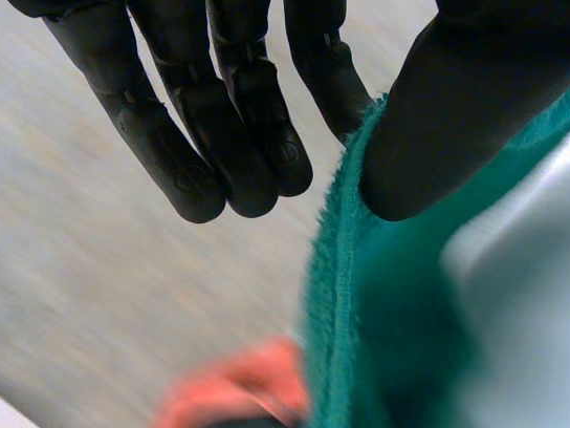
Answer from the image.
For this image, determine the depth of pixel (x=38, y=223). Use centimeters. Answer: about 56.0 cm
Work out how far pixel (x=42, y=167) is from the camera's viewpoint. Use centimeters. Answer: about 55.6 cm
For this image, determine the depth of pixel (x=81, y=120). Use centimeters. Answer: about 56.2 cm
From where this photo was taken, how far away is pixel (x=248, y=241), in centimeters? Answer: about 62.1 cm
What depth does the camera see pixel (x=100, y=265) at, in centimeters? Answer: about 57.9 cm
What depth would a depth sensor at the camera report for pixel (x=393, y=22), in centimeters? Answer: about 64.6 cm
